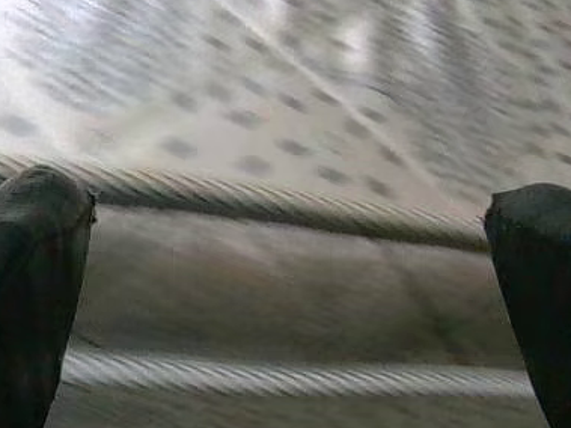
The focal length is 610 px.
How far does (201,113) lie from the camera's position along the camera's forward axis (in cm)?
22.3

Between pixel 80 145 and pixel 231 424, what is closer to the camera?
pixel 80 145

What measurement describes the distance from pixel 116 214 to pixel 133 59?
6.7 centimetres

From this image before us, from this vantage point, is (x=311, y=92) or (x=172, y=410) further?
(x=172, y=410)

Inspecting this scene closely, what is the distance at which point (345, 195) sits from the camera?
0.224 metres

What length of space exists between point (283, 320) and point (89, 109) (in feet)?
0.335

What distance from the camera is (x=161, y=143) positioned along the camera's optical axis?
0.690ft

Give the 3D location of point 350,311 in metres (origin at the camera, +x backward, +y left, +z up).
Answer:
(-0.228, -0.023, -0.035)

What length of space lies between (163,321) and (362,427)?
15.1 cm

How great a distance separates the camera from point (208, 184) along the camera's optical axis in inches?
8.14

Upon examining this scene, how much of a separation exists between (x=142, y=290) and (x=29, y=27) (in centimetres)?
10.7

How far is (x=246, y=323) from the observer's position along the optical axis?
0.223m

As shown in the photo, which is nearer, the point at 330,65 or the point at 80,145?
the point at 80,145

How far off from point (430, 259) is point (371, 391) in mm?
64

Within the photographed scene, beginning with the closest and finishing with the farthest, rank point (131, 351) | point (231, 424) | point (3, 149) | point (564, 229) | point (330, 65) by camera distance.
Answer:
point (564, 229) < point (3, 149) < point (131, 351) < point (330, 65) < point (231, 424)

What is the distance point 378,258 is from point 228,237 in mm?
55

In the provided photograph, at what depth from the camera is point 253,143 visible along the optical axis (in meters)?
0.223

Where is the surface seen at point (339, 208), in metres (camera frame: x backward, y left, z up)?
(-0.219, -0.019, 0.002)

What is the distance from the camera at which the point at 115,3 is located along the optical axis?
24.0cm

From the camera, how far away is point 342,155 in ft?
0.766

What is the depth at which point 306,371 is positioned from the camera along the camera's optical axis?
0.245m

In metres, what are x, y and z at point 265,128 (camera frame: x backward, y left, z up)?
(-0.229, 0.008, 0.032)

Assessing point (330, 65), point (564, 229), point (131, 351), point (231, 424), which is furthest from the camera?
point (231, 424)
